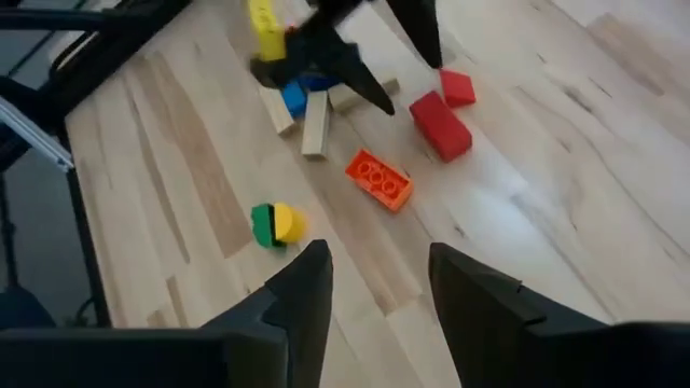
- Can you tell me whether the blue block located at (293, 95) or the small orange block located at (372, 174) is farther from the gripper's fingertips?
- the blue block
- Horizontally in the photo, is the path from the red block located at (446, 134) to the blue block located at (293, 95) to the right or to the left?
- left
